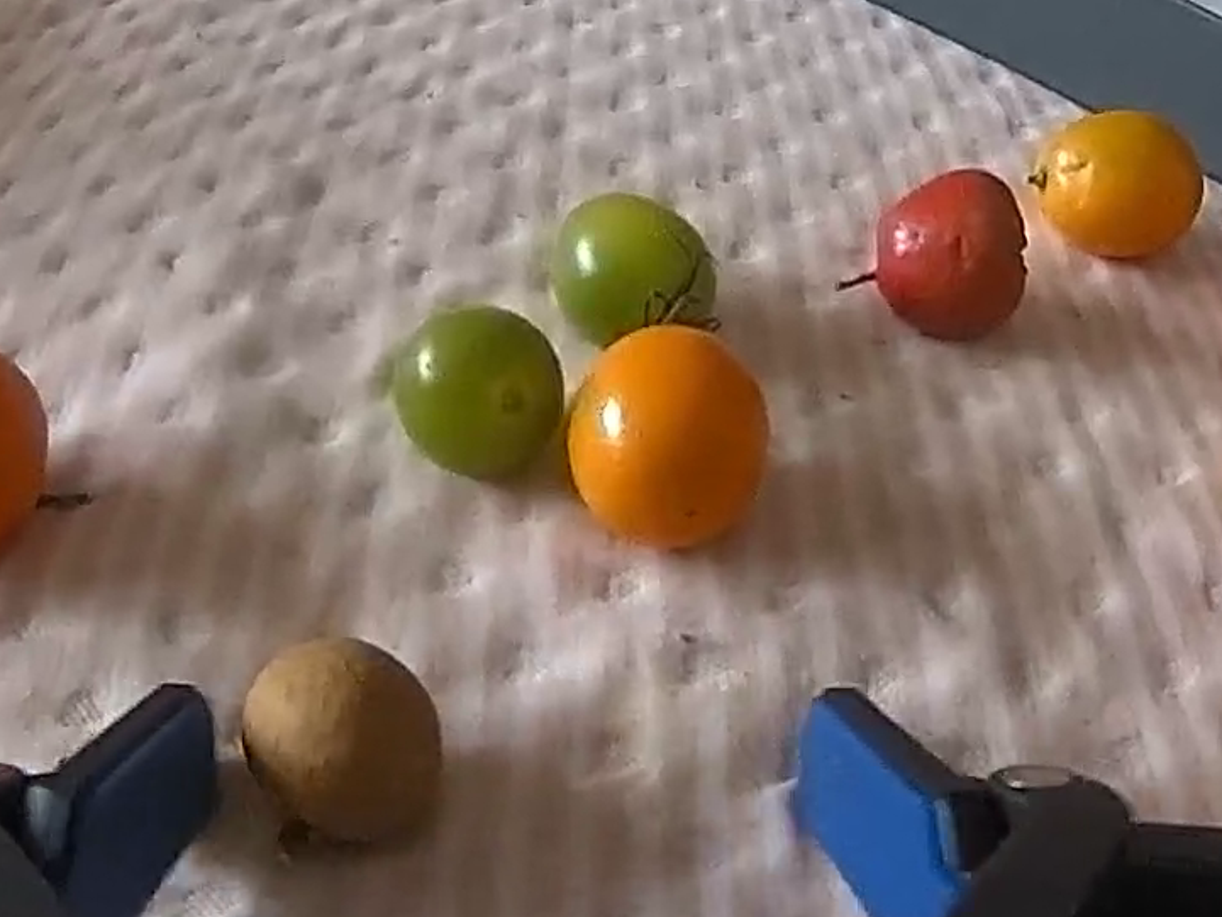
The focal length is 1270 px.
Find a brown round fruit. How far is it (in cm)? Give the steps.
Location: (339, 738)
Edges: (341, 638), (341, 848)
Span in the image = 848 - 638 = 210 px
True span ~ 2.6 cm
Depth = focal length * true span / span in the image = 1270 * 2.6 / 210 = 15.7 cm
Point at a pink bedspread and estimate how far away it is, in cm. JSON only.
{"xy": [256, 31], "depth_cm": 33.6}
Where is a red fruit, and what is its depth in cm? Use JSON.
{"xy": [949, 250], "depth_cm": 22.1}
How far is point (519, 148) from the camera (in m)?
0.287
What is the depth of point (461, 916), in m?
0.147
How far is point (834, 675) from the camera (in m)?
0.176
